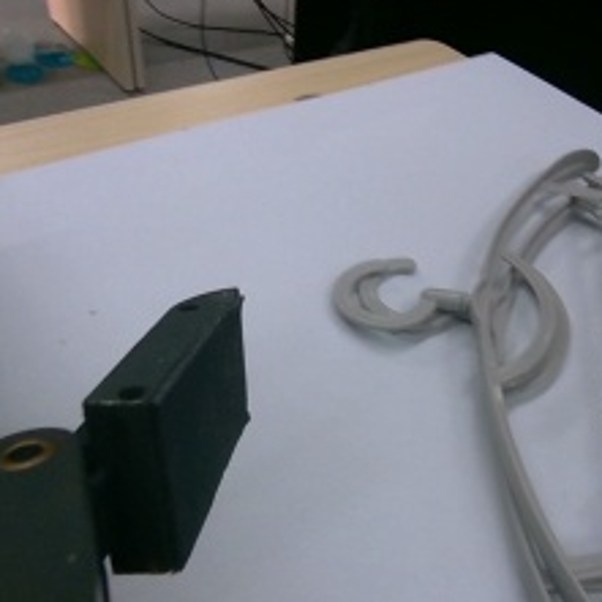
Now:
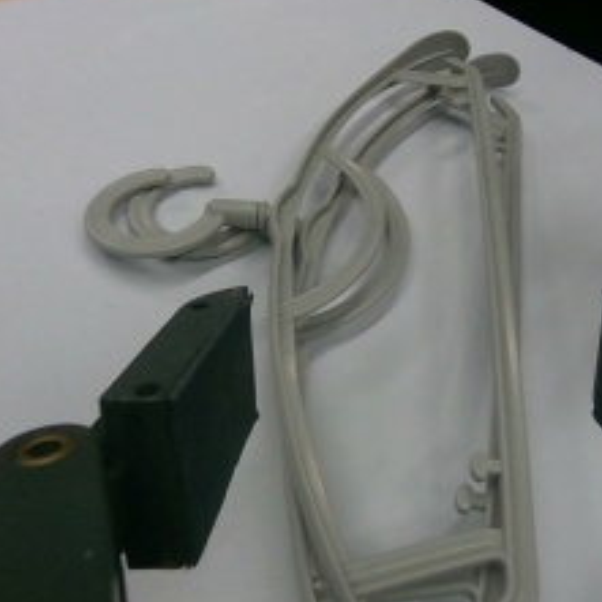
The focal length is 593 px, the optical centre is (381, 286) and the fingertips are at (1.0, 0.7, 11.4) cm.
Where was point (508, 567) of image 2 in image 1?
out of view
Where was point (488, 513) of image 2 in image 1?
out of view
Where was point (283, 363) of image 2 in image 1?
[500, 414]
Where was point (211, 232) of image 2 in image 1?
[428, 314]
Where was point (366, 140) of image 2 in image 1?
[527, 240]
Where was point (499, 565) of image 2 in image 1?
out of view
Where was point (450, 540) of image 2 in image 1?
out of view
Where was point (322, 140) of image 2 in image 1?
[499, 241]
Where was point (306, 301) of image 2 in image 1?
[509, 370]
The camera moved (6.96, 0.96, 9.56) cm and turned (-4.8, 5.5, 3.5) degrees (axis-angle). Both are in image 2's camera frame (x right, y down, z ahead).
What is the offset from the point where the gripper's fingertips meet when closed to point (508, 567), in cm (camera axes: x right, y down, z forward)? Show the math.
In image 1: out of view, so can't triangulate
Depth by eye ~ 17.2 cm
Right of the camera = (x - centre x) * depth / focal length = (508 - 381) * 17.2 / 593 = 3.7 cm
Down from the camera = (y - centre y) * depth / focal length = (567 - 286) * 17.2 / 593 = 8.2 cm
From the fingertips = (right, down, depth) - fingertips = (3.7, 8.2, 17.2) - (1.0, 0.7, 11.4) = (2.7, 7.5, 5.8) cm
Between the fingers? no
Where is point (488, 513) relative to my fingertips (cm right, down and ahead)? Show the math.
In image 1: out of view, so can't triangulate
Depth by eye ~ 19.4 cm
Right of the camera = (x - centre x) * depth / focal length = (488 - 381) * 19.4 / 593 = 3.5 cm
Down from the camera = (y - centre y) * depth / focal length = (513 - 286) * 19.4 / 593 = 7.4 cm
From the fingertips = (right, down, depth) - fingertips = (3.5, 7.4, 19.4) - (1.0, 0.7, 11.4) = (2.5, 6.7, 8.0) cm
Between the fingers? no
